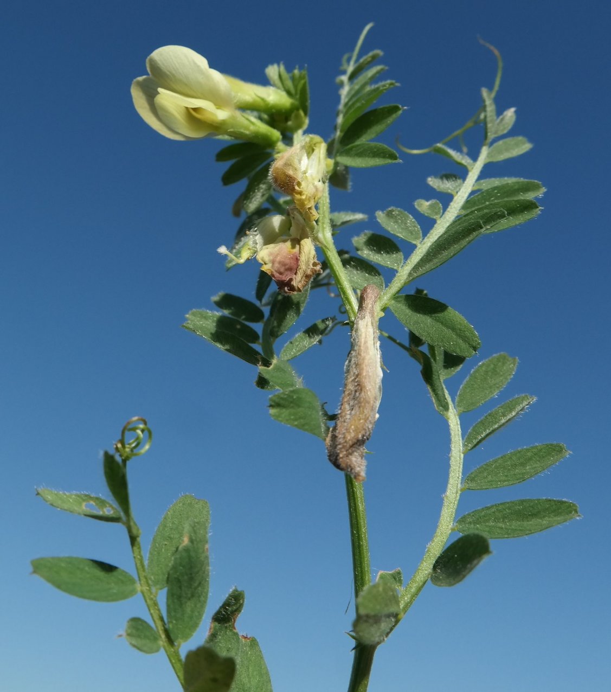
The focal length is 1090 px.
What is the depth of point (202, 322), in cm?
17.9
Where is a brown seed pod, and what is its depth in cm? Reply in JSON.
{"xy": [359, 390], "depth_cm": 15.0}
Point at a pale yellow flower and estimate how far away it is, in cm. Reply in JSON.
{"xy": [197, 100], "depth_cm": 17.8}
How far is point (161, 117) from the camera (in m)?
0.177
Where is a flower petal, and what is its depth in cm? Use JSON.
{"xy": [189, 75], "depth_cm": 17.5}
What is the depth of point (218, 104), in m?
0.180
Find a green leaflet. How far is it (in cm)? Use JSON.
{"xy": [517, 518], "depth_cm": 16.2}
